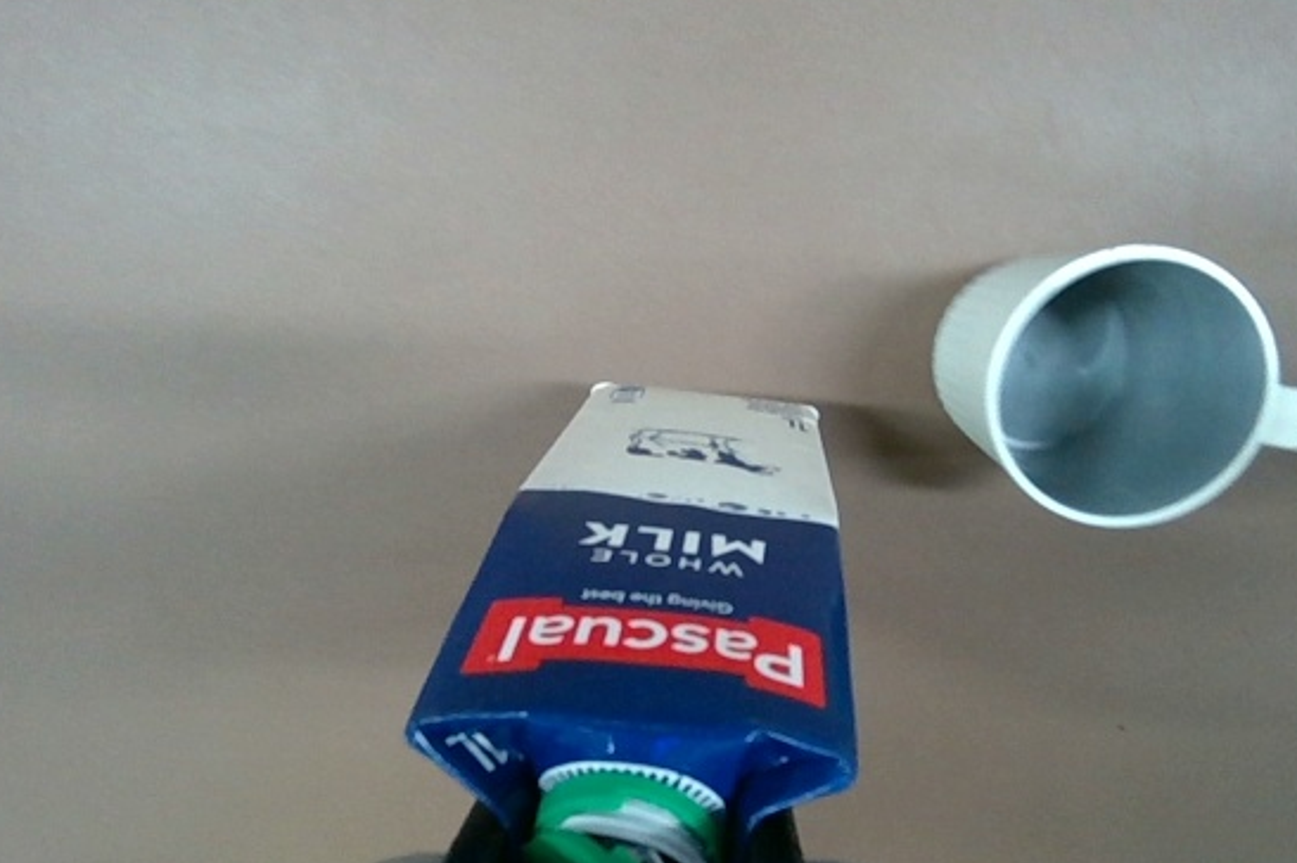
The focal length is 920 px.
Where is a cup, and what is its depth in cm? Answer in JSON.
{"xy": [1110, 371], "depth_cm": 35.2}
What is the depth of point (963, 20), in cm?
32.7
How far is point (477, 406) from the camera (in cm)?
37.3
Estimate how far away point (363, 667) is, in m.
0.41
